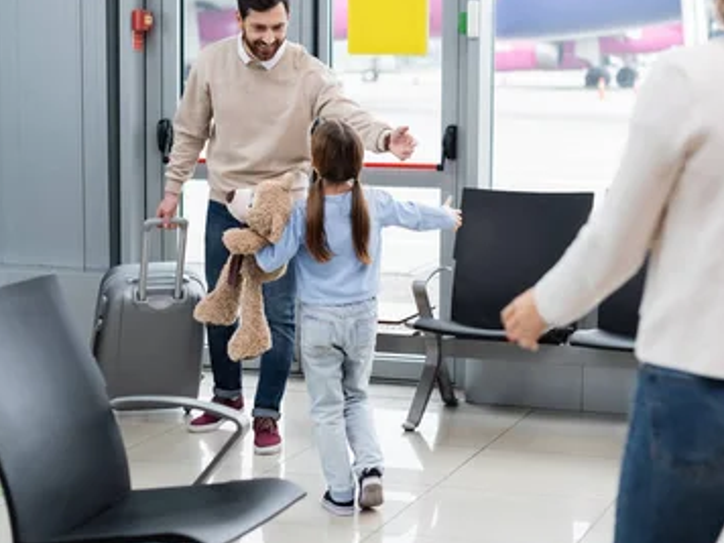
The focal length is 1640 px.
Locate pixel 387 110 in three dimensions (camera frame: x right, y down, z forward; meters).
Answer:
(0.10, -0.63, 6.43)

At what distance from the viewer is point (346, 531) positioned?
4.39 m

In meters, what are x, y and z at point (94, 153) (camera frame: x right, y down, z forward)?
(-1.08, -0.48, 6.69)

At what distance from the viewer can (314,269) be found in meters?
4.46

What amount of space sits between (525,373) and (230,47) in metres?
1.69

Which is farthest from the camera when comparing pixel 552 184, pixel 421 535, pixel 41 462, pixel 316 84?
pixel 552 184

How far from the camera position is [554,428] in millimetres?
5771

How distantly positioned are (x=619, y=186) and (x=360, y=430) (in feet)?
8.76

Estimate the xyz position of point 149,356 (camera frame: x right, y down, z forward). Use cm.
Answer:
(-74, 30, 579)

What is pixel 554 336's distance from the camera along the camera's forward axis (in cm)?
558

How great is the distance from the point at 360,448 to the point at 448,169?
193 cm

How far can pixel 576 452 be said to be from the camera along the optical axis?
5387 mm

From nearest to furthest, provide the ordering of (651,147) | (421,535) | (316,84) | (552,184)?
(651,147), (421,535), (316,84), (552,184)

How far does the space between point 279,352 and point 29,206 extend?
1963 millimetres

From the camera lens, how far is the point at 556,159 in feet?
20.8

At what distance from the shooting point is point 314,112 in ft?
17.4

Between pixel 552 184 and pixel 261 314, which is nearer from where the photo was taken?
pixel 261 314

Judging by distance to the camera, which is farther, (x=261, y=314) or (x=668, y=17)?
(x=668, y=17)

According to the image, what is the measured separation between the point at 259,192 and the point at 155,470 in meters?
1.11

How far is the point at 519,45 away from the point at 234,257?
2.08m

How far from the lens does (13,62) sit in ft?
22.2

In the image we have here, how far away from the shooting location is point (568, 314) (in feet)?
6.78

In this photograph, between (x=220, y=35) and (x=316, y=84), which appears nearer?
(x=316, y=84)
